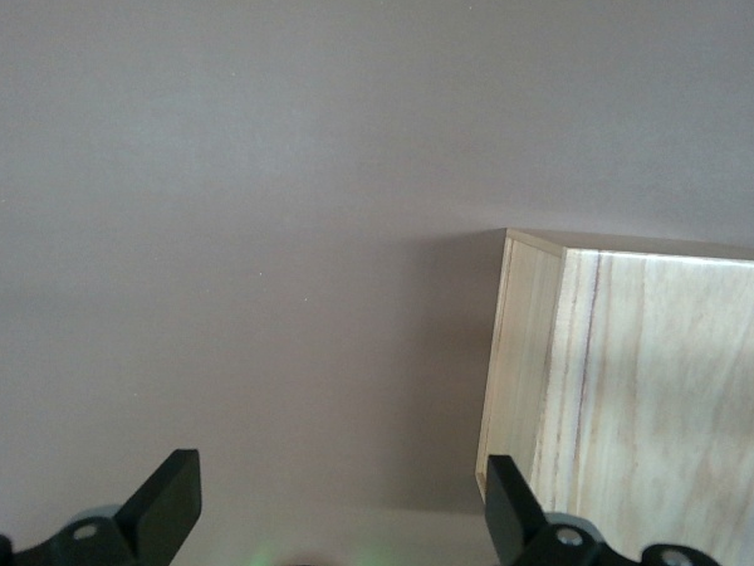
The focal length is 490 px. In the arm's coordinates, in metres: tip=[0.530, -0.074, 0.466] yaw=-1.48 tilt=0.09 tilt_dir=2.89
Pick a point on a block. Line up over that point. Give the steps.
Block: pixel (628, 390)
Spot straight below the gripper: (378, 281)
Offset right in the picture ≈ 0.227 m
Offset up in the picture ≈ -0.072 m
Picture right, in the arm's axes = (cos(yaw), sin(yaw)) = (cos(-1.48), sin(-1.48)) = (0.091, -0.996)
Picture up, in the arm's axes = (-sin(yaw), cos(yaw)) = (0.996, 0.091)
Move = offset right × picture right + offset up × picture up = 0.227 × (0.091, -0.996) + (-0.072) × (0.996, 0.091) = (-0.051, -0.233) m
Goal = tip + move = (0.530, -0.074) + (-0.051, -0.233) = (0.479, -0.307) m
Distance to move = √((-0.051)² + (-0.233)²) = 0.239 m
Lined up to begin with (within 0.02 m)? 0.239 ≥ 0.02, so no
